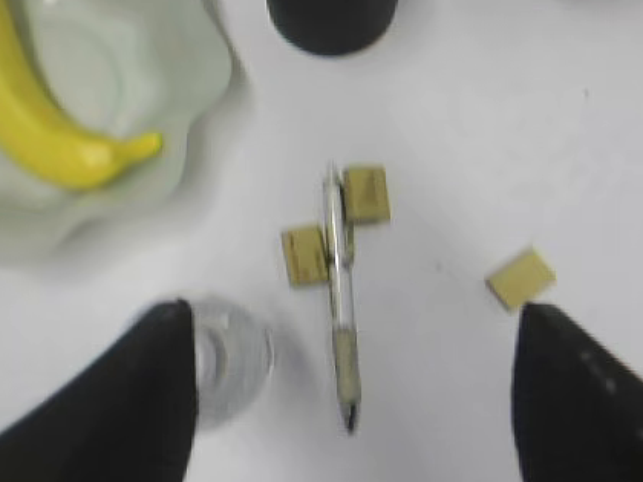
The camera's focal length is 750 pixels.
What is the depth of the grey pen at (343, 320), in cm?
39.6
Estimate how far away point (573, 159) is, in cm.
43.2
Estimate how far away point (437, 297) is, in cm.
41.0
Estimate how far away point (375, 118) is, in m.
0.43
